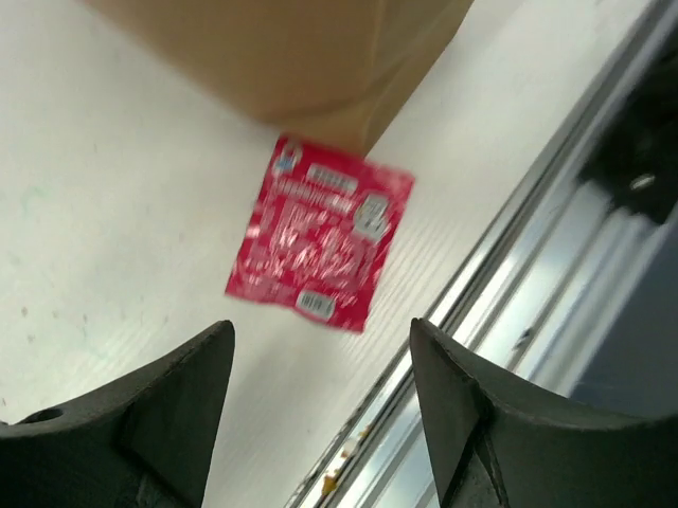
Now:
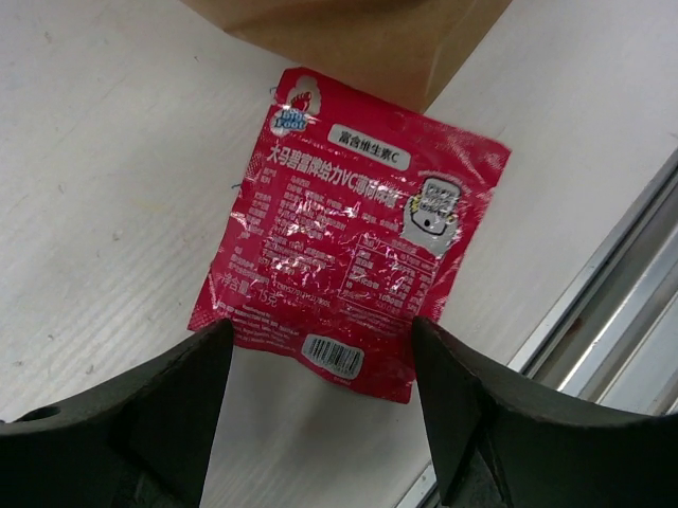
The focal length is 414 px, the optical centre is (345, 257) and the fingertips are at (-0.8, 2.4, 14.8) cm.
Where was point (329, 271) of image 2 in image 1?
[311, 254]
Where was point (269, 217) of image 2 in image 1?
[273, 223]
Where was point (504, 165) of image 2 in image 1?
[412, 187]
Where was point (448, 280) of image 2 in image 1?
[383, 257]
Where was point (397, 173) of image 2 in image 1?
[349, 193]
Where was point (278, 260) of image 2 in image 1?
[280, 249]
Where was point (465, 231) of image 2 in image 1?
[391, 226]
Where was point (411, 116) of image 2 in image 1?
[356, 160]
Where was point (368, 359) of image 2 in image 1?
[337, 305]
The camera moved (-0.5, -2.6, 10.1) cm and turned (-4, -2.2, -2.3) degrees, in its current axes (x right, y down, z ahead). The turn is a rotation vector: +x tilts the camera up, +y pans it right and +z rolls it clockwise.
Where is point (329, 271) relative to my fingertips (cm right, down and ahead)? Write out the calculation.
In image 1: (311, 254)
Lens distortion: small
With the camera's turn undone = (311, 254) rotated by (4, 2.2, 2.3) degrees = (328, 224)
Disparity in y = 224 − 271 = -47 px
Pixels from centre = 224 − 257 = -33 px
Depth = (focal length × move down − pixels from centre × move ahead) ÷ disparity = (414 × (-2.6) − (-33) × 10.1) ÷ (-47) = (-1076.4 − (-333.3)) ÷ (-47) = -743.1 ÷ (-47) = 15.8 cm
Right of the camera = (x − centre x) × depth ÷ focal length = (329 − 345) × 15.8 ÷ 414 = -0.6 cm
Down from the camera = (y − centre y) × depth ÷ focal length = (271 − 257) × 15.8 ÷ 414 = 0.5 cm
From the fingertips = (right, down, depth) − fingertips = (-0.6, 0.5, 15.8) − (-0.8, 2.4, 14.8) = (0.2, -1.9, 1.0) cm
Would the fingertips close on that exact spot? no
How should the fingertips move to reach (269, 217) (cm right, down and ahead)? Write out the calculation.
In image 1: (273, 223)
Lens distortion: small
With the camera's turn undone = (273, 223) rotated by (4, 2.2, 2.3) degrees = (291, 191)
Disparity in y = 191 − 217 = -26 px
Pixels from centre = 191 − 257 = -66 px
Depth = (focal length × move down − pixels from centre × move ahead) ÷ disparity = (414 × (-2.6) − (-66) × 10.1) ÷ (-26) = (-1076.4 − (-666.6)) ÷ (-26) = -409.8 ÷ (-26) = 15.8 cm
Right of the camera = (x − centre x) × depth ÷ focal length = (269 − 345) × 15.8 ÷ 414 = -2.9 cm
Down from the camera = (y − centre y) × depth ÷ focal length = (217 − 257) × 15.8 ÷ 414 = -1.5 cm
From the fingertips = (right, down, depth) − fingertips = (-2.9, -1.5, 15.8) − (-0.8, 2.4, 14.8) = (-2.1, -3.9, 1.0) cm
Would the fingertips close on that exact spot? no
